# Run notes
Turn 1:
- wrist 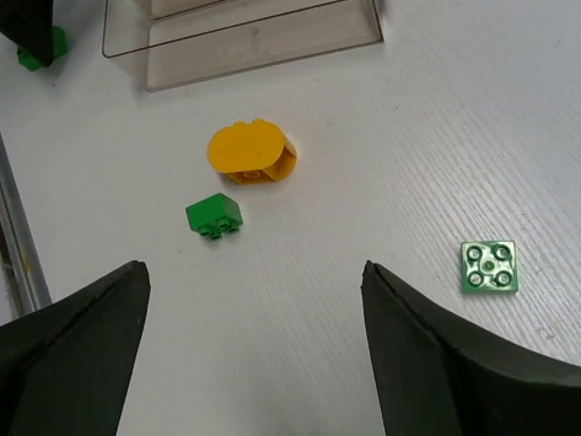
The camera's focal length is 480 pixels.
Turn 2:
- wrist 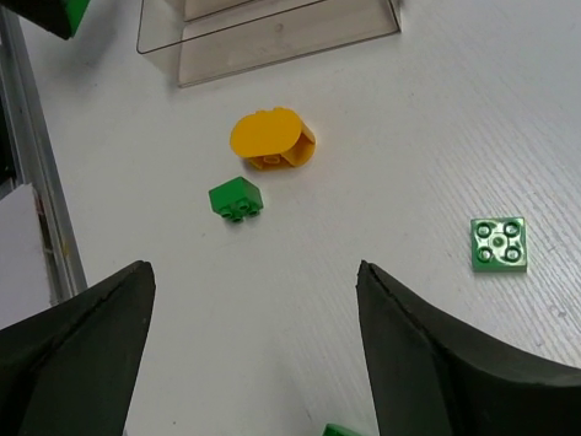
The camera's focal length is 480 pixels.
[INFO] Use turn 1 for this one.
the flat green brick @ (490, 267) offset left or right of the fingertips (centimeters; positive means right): 14
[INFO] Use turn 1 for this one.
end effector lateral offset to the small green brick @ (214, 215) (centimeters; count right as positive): -4
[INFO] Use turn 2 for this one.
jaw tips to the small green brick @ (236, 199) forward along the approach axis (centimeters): 17
